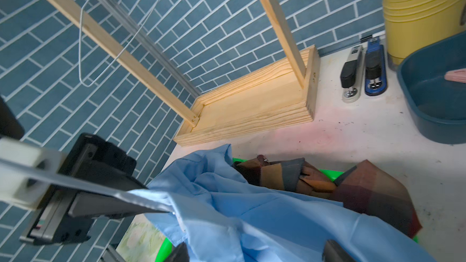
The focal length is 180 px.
> Along the tool's pointing axis, how far past the tip is the dark blue bin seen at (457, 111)?
21.8cm.
> To center the dark blue bin on the gripper's axis, what sideways and vertical motion is required?
Right 32.4cm, then up 0.7cm.
